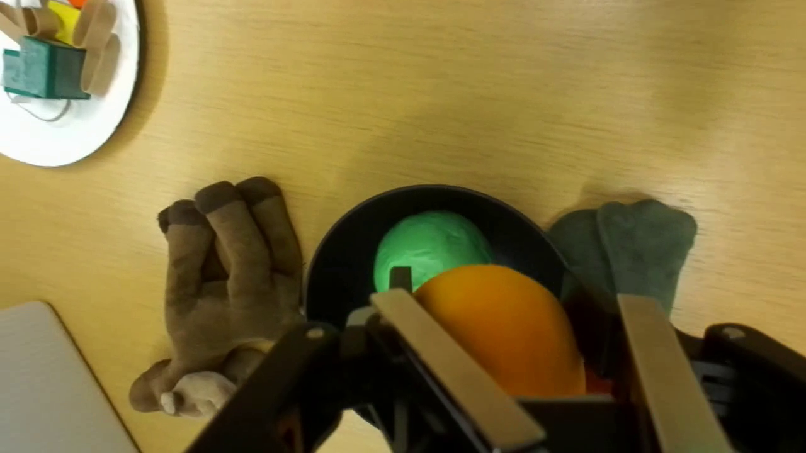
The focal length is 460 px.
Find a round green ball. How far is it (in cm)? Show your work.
Location: (434, 242)
Opposite edges: (373, 266), (480, 230)
Apparent size = √((480 - 373)² + (266 - 230)²) = 113 px
True size ≈ 6.9 cm
Distance from the camera = focal length × true size / apparent size = 460 × 6.9 / 113 = 28.1 cm
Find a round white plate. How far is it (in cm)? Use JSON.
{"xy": [66, 146], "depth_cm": 39.0}
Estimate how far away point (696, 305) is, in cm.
29.7
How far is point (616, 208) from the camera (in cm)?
27.6
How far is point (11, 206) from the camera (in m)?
0.446
